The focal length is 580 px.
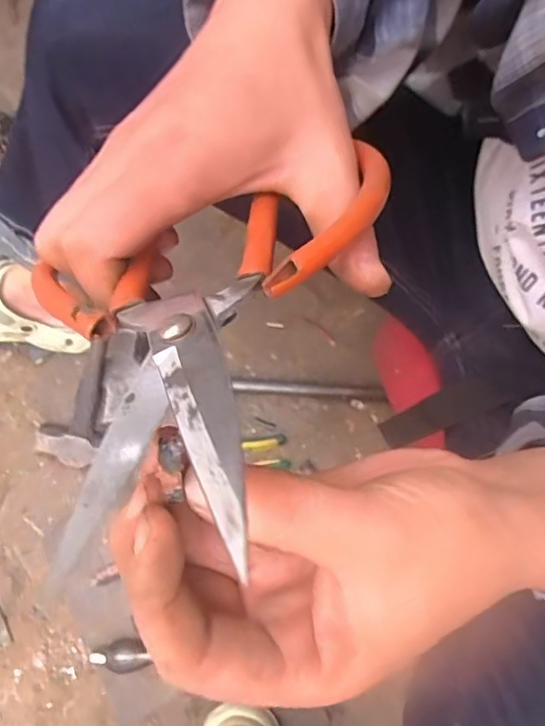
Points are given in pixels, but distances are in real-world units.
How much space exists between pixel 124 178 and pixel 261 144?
1.97 inches

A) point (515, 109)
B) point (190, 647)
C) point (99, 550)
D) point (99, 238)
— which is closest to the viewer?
point (190, 647)

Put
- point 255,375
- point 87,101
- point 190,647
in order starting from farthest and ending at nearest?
point 255,375, point 87,101, point 190,647

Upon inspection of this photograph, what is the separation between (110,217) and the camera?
19.7cm

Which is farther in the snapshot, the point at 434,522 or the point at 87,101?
the point at 87,101

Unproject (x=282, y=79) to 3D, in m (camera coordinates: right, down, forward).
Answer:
(0.004, -0.106, 0.215)

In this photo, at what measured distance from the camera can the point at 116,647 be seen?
618 mm

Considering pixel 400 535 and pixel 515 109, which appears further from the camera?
pixel 515 109

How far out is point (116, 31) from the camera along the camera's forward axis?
0.38 m

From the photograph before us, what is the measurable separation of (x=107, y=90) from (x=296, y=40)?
22.5cm

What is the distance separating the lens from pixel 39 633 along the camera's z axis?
673mm

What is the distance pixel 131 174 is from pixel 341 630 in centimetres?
16.1

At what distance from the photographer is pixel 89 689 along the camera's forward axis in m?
0.67

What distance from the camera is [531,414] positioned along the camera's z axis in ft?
1.20

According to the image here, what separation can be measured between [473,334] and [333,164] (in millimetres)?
284

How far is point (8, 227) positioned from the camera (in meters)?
0.59

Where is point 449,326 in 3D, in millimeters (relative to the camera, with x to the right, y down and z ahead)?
(142, -30, 464)

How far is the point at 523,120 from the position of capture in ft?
0.90

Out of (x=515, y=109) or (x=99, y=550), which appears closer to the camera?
(x=515, y=109)

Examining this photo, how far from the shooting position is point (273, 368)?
80.3 cm

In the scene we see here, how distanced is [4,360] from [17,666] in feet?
1.21

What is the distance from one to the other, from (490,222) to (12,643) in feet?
2.19

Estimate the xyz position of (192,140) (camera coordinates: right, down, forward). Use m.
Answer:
(-0.027, -0.077, 0.199)
